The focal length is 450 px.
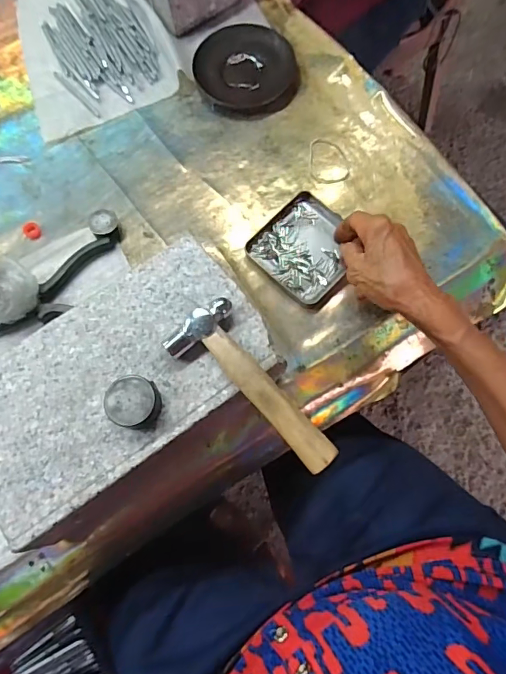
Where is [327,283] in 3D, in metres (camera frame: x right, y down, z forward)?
(0.075, -0.054, 0.458)

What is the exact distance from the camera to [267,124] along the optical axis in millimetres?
528

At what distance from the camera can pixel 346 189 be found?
49.3cm

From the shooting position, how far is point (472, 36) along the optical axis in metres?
1.336

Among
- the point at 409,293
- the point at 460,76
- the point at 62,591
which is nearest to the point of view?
the point at 409,293

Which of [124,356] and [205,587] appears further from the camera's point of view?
[205,587]

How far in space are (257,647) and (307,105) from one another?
548 millimetres

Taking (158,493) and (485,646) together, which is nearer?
(485,646)

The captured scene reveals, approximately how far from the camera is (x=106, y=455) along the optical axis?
13.39 inches

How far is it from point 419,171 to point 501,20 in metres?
1.295

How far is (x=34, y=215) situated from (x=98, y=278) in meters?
0.115

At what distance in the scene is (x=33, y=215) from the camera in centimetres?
50.2

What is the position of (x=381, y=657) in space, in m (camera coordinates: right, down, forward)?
(0.074, 0.185, 0.262)

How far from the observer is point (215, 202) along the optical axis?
0.496m

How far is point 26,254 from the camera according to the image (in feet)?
1.590

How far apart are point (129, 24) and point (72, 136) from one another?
0.567 feet

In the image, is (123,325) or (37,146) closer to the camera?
(123,325)

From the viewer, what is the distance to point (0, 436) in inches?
13.66

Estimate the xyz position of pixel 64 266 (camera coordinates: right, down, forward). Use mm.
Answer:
(-193, -72, 465)

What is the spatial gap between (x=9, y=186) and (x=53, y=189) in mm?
51

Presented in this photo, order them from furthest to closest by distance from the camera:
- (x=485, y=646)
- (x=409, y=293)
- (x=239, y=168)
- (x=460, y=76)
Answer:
(x=460, y=76), (x=239, y=168), (x=409, y=293), (x=485, y=646)

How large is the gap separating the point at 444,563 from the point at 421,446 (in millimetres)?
572

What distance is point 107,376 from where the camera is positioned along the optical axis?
14.12 inches
